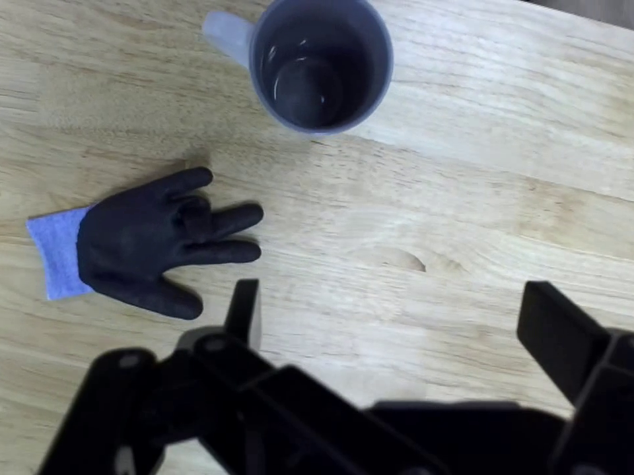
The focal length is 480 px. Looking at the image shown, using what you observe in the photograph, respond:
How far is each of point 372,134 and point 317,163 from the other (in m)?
0.052

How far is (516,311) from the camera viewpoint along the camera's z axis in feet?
1.484

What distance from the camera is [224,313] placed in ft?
1.409

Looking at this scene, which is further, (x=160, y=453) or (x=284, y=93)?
(x=284, y=93)

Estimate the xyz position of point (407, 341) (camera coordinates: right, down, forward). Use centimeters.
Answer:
(8.3, 9.6, 44.8)

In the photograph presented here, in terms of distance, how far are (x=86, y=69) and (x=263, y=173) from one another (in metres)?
0.166

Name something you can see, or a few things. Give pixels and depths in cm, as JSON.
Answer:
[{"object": "dark glove", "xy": [142, 245], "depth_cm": 39.7}, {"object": "cup", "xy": [321, 65], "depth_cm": 39.8}]

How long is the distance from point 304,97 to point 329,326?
7.95 inches

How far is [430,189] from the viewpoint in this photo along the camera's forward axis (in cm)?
42.8

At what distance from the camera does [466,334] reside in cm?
45.2

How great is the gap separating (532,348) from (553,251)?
0.327 metres

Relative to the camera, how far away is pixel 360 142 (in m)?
0.417

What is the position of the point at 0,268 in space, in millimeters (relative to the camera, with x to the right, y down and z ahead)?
(-272, 27, 408)

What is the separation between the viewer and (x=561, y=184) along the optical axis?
1.434 feet

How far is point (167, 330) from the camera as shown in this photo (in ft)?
1.405

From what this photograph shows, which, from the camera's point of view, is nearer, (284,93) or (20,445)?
(284,93)

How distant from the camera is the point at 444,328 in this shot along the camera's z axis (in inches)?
17.68

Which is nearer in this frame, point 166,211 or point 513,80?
point 166,211
